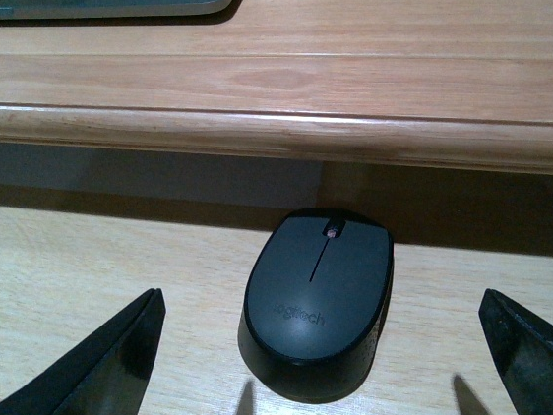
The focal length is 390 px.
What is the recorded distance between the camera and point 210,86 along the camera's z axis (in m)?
0.17

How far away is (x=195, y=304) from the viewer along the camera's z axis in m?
0.20

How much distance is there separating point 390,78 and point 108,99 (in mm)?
124

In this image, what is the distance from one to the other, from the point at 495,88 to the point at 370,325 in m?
0.10

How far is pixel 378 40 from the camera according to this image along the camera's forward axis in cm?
18.2

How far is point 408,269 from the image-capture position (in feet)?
0.63

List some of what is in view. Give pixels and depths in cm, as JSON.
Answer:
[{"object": "pale pull-out tray", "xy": [84, 287], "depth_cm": 21.0}, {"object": "small black mouse", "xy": [320, 303], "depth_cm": 15.7}]

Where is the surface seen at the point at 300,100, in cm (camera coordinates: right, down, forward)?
(1.0, -4.3, 16.0)

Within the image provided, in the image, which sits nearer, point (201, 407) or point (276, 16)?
point (201, 407)

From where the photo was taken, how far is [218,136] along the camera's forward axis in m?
0.16

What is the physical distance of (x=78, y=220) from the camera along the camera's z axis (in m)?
0.24

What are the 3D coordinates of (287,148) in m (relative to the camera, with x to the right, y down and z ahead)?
(0.005, -0.024, 0.158)

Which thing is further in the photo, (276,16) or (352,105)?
(276,16)

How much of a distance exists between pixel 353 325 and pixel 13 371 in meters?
0.16

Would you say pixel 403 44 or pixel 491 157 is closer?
pixel 491 157

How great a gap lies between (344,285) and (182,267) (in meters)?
0.09

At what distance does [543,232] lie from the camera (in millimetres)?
194

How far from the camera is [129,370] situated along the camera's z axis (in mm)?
83
